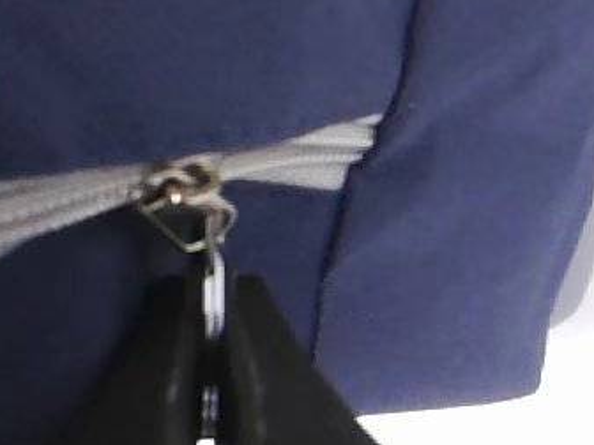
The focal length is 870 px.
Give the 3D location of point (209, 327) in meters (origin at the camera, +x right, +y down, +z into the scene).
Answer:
(-0.010, 0.012, 0.103)

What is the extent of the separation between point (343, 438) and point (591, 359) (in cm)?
16.8

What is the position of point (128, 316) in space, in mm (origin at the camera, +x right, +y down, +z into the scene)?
(-20, 11, 104)

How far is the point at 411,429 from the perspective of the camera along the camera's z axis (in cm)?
26.6

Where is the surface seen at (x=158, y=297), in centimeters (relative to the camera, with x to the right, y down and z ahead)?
(-1.7, 0.9, 10.7)

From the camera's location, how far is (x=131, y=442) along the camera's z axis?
0.257 ft

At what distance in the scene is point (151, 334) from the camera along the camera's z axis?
0.098 m

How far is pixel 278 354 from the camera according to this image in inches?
3.76

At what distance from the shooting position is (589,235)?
0.228 meters

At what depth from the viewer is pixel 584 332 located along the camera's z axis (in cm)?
23.3

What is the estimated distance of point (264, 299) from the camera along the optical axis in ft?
0.357

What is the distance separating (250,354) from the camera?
9.5 cm

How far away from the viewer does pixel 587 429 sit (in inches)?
9.32
